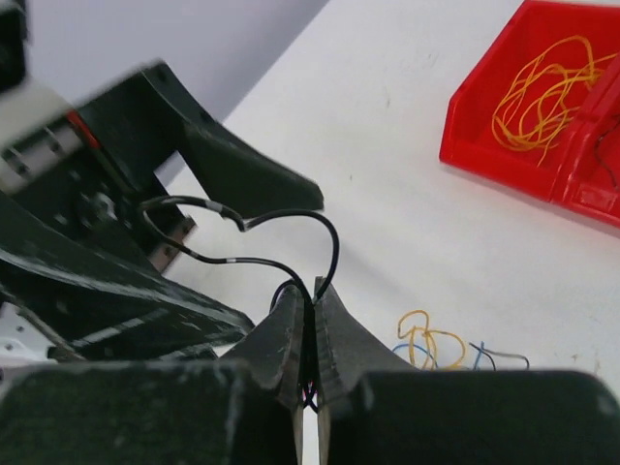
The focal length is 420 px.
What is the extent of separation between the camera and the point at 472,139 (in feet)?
1.473

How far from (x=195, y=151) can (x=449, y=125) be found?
0.928ft

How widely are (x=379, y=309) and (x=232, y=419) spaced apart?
0.411 meters

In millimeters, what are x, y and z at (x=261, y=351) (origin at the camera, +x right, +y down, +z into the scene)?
(-10, 24, 83)

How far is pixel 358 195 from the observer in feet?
1.667

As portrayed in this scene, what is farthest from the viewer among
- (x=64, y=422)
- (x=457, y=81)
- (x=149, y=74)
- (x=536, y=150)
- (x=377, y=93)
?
(x=377, y=93)

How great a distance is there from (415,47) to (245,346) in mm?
585

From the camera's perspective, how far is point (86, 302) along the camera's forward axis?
0.177m

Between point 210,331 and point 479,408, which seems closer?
point 479,408

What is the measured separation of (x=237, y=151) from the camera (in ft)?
0.749

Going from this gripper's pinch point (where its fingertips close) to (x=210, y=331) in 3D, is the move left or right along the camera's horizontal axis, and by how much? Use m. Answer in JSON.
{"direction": "left", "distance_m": 0.040}

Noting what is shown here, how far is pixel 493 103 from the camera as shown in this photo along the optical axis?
0.448 meters

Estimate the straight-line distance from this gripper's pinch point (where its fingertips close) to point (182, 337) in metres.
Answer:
0.064

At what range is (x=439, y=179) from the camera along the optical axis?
0.467 meters

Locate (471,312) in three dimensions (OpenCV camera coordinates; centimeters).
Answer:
(15.1, 7.5, 38.8)

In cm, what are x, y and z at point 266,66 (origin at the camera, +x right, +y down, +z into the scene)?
(-7.8, -30.4, 76.8)

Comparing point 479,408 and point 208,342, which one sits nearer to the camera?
point 479,408

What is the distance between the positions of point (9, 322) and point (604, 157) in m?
0.583

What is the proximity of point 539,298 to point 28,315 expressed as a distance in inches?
14.81

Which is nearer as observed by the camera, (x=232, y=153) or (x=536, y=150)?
(x=232, y=153)

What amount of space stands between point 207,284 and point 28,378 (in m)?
0.537

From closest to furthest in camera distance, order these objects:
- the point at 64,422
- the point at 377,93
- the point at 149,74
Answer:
the point at 64,422, the point at 149,74, the point at 377,93

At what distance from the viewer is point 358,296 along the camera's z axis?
1.471ft

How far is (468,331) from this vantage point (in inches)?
15.05

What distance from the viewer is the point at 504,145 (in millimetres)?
440

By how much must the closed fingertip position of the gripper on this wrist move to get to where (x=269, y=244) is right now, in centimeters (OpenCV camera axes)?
(-5.1, -0.4, 38.8)

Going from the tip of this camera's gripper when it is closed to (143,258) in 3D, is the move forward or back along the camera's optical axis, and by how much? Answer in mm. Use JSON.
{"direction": "forward", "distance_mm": 69}
